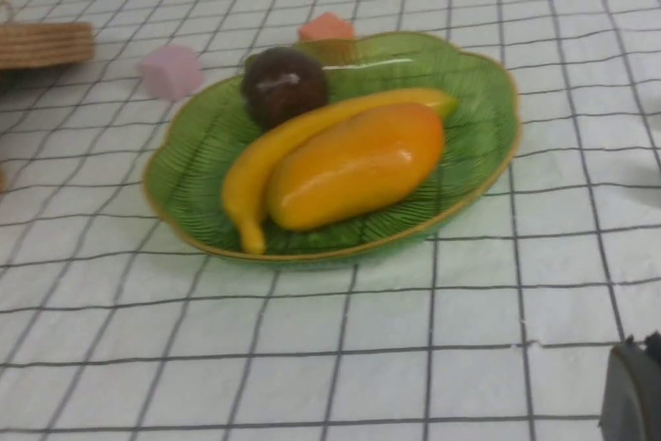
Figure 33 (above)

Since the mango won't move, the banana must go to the right in the image to meet it.
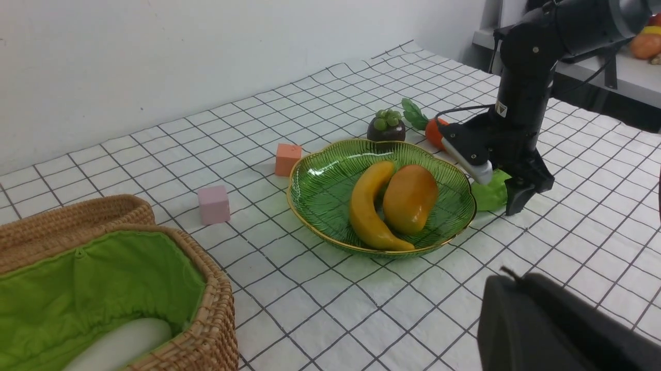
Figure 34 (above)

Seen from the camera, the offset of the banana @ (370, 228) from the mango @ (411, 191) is 5.3 cm left, 4.5 cm down and 1.9 cm back.
